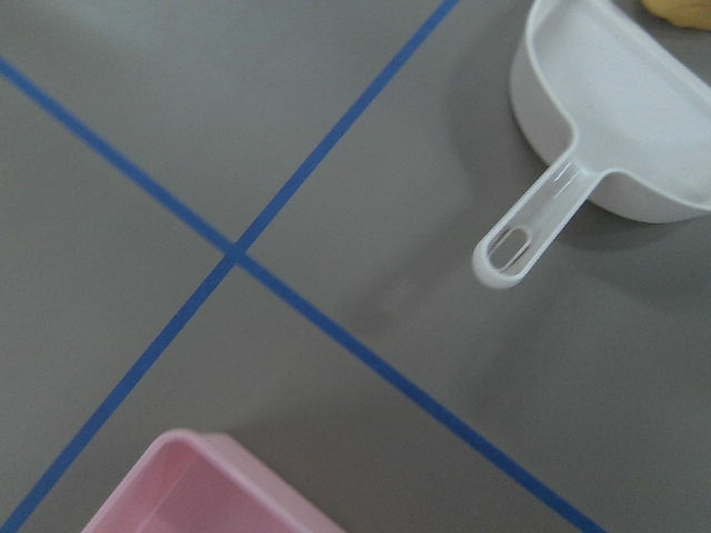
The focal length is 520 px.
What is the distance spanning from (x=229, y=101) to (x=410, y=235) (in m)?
0.174

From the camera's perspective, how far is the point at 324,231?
382 mm

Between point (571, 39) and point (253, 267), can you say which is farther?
point (571, 39)

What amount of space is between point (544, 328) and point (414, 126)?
0.600 ft

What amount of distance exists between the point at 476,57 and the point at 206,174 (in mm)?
236

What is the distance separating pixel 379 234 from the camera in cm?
38.5

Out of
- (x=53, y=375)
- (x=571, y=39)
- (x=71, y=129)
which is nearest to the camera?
(x=53, y=375)

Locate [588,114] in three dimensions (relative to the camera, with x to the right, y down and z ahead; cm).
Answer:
(18.6, -12.4, 41.4)

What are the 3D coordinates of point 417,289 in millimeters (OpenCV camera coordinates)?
(45, 14, 378)

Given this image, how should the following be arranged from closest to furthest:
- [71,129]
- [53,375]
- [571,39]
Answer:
[53,375]
[71,129]
[571,39]

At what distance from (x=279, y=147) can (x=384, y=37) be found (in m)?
0.128

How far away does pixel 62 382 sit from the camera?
34.9 centimetres

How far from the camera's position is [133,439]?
34.5 centimetres

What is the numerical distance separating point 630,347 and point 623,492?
0.102m

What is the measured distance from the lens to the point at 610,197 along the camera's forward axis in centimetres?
38.0

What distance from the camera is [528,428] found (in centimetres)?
36.3

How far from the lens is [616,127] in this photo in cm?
41.4

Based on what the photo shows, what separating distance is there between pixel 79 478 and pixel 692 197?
0.492m

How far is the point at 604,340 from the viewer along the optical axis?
1.249 ft

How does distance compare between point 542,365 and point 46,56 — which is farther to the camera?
point 46,56

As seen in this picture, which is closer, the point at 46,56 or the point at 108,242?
the point at 108,242

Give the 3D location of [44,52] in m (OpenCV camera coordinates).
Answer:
(-0.241, -0.168, 0.398)

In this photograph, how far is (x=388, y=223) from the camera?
38.7 cm
